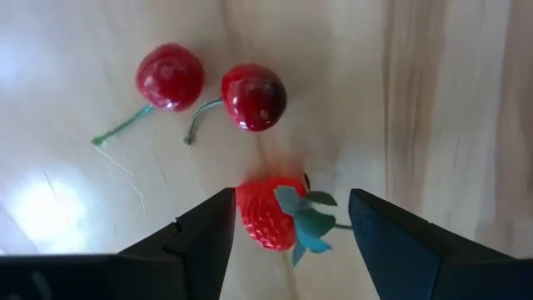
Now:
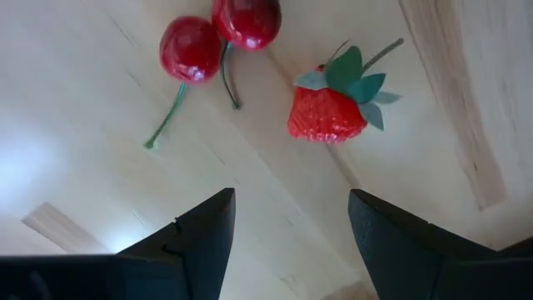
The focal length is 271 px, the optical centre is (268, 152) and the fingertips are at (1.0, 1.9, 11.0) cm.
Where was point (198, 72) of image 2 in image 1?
[170, 103]
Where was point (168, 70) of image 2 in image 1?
[140, 87]
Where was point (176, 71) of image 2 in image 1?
[146, 93]
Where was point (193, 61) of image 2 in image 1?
[167, 93]
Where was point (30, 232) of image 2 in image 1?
out of view
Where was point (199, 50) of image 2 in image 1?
[176, 85]
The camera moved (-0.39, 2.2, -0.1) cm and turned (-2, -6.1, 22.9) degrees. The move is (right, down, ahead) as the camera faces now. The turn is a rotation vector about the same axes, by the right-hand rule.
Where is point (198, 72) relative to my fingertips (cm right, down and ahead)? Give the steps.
Same point in image 1: (170, 103)
Lens distortion: small
Without the rotation = (170, 103) rotated by (2, 6.1, -22.9) degrees = (188, 131)
Parallax in y = 131 - 72 = 59 px
Pixels from centre = 131 - 152 = -21 px
Depth = (focal length * move down - pixels from centre * move ahead) / parallax = (271 * 2.2 - (-21) * (-0.1)) / 59 = (596.2 - 2.1) / 59 = 594.1 / 59 = 10.1 cm
Right of the camera = (x - centre x) * depth / focal length = (198 - 268) * 10.1 / 271 = -2.6 cm
Down from the camera = (y - centre y) * depth / focal length = (72 - 152) * 10.1 / 271 = -3.0 cm
Offset = (right, down, depth) - fingertips = (-2.6, -3.0, 10.1) - (1.0, 1.9, 11.0) = (-3.6, -4.9, -0.9) cm
Between the fingers? no
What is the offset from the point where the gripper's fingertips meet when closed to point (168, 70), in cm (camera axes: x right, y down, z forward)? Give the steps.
Same point in image 1: (140, 87)
Lens distortion: small
Without the rotation = (140, 87) rotated by (2, 6.1, -22.9) degrees = (156, 128)
Parallax in y = 128 - 70 = 58 px
Pixels from centre = 128 - 152 = -24 px
Depth = (focal length * move down - pixels from centre * move ahead) / parallax = (271 * 2.2 - (-24) * (-0.1)) / 58 = (596.2 - 2.4) / 58 = 593.8 / 58 = 10.2 cm
Right of the camera = (x - centre x) * depth / focal length = (168 - 268) * 10.2 / 271 = -3.8 cm
Down from the camera = (y - centre y) * depth / focal length = (70 - 152) * 10.2 / 271 = -3.1 cm
Offset = (right, down, depth) - fingertips = (-3.8, -3.1, 10.2) - (1.0, 1.9, 11.0) = (-4.8, -5.0, -0.8) cm
Between the fingers? no
